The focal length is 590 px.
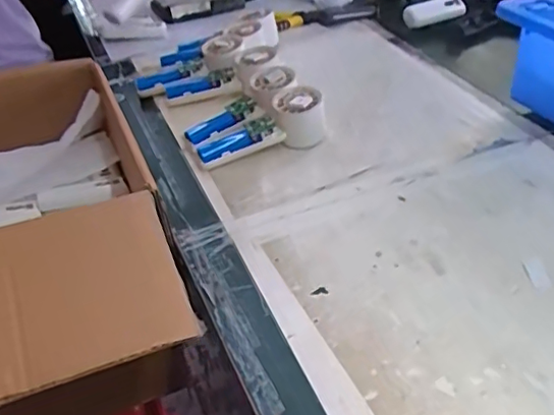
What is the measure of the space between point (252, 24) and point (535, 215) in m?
0.462

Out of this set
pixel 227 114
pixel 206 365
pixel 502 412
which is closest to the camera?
pixel 502 412

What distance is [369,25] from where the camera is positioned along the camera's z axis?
3.062ft

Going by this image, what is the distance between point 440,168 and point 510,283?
0.175 m

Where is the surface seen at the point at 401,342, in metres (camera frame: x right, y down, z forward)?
(0.098, 0.106, 0.458)

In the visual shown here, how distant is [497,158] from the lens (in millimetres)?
635

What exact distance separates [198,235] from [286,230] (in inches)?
3.43

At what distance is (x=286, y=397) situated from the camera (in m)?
0.427

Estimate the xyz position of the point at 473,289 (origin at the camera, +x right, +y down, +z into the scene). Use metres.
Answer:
(0.167, 0.070, 0.494)

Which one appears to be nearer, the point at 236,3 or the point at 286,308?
the point at 286,308

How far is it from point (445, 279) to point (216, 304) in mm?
199

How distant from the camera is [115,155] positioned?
73.0 cm

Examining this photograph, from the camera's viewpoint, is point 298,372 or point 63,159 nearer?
point 298,372

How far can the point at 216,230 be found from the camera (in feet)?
1.892

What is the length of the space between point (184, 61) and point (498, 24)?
19.55 inches

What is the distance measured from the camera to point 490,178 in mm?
602

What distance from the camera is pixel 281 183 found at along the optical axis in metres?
0.629

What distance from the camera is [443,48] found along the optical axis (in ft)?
2.942

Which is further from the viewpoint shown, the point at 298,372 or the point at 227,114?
the point at 227,114

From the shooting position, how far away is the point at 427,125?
0.715 meters

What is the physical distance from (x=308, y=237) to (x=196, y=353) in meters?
0.881

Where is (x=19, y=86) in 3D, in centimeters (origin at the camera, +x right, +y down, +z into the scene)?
(-31.4, -14.7, 72.1)

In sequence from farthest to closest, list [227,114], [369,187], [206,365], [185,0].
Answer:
[206,365] → [185,0] → [227,114] → [369,187]
